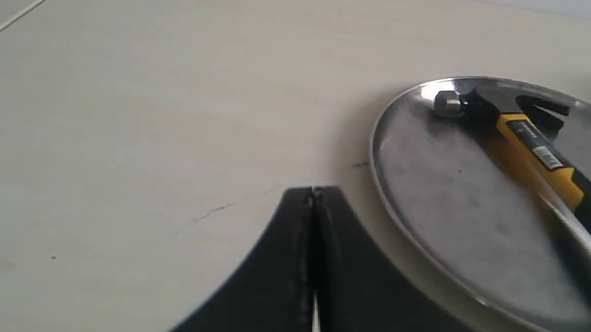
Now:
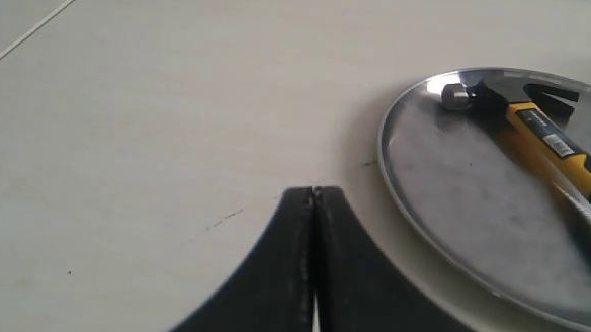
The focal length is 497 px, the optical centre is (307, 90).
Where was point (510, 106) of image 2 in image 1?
[501, 116]
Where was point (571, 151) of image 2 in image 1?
[559, 164]
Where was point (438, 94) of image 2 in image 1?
[431, 100]
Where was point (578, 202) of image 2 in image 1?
[563, 215]
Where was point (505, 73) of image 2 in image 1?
[498, 83]
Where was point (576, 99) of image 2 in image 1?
[566, 113]
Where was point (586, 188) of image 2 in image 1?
[572, 201]
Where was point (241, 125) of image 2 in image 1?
[233, 119]
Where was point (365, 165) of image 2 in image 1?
[356, 166]
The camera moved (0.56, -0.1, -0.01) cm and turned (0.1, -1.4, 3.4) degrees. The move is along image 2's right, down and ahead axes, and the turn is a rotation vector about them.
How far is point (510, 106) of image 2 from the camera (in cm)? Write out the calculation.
Match in image 1: (501, 116)
Lens distortion: small
Corrected for the turn = (501, 116) rotated by (-0.1, 1.4, -3.4) degrees = (516, 105)
Parallax in x = 516 - 510 = 6 px, too small to triangulate
Estimated depth: about 41.4 cm
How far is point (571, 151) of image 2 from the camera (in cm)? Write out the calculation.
Match in image 1: (559, 164)
Lens distortion: small
Corrected for the turn = (559, 164) rotated by (-0.1, 1.4, -3.4) degrees = (579, 150)
Parallax in x = 579 - 571 = 8 px, too small to triangulate
Estimated depth: about 36.3 cm
